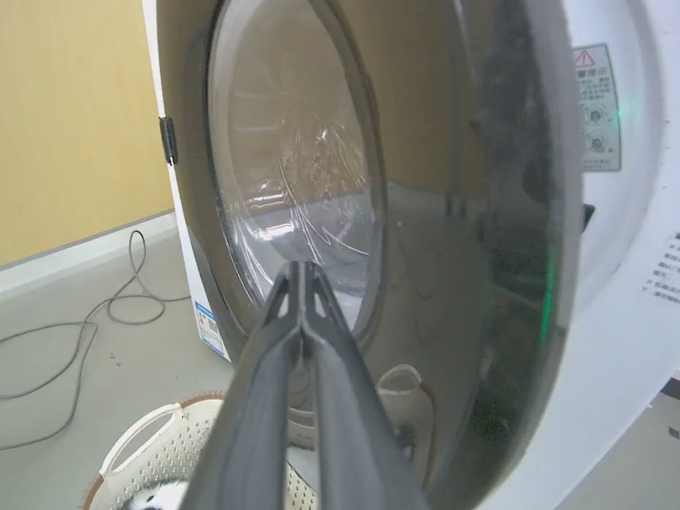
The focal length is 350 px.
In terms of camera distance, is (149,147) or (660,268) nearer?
(660,268)

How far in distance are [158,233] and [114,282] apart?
0.904 feet

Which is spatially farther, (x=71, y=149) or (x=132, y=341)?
(x=71, y=149)

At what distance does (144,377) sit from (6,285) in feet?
1.814

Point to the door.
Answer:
[445,248]

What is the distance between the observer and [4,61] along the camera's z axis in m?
0.656

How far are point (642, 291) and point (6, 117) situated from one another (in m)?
1.135

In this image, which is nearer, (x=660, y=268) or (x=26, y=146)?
(x=660, y=268)

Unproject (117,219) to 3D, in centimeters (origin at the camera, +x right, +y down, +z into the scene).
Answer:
(-68.9, -10.9, 99.3)

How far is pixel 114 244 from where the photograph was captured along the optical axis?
101.9 centimetres

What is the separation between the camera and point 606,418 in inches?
12.10

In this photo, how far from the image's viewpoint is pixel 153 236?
1.113m

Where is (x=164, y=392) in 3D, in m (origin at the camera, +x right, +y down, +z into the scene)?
(-0.337, 0.268, 0.630)

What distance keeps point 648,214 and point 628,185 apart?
0.022 m

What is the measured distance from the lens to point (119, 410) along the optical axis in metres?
0.588

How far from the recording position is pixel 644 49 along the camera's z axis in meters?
0.208

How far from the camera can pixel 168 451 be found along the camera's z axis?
1.466 ft

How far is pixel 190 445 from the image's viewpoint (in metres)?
0.481
